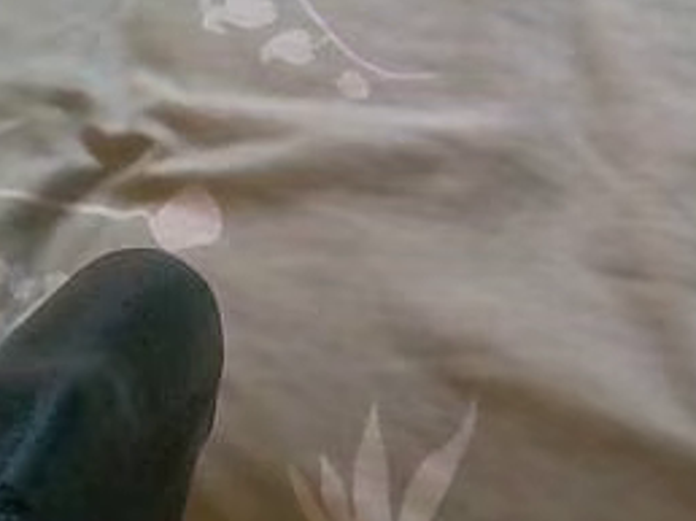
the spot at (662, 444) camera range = 11.0 inches
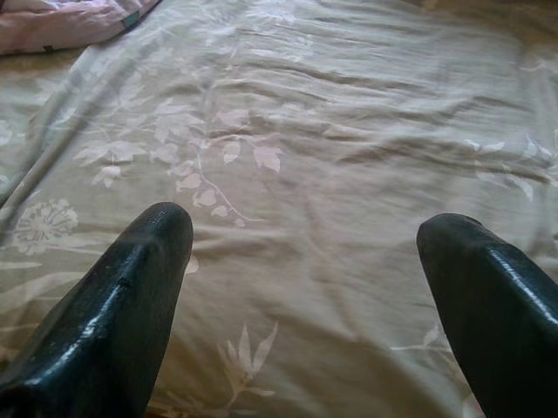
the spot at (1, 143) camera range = 14.9 inches
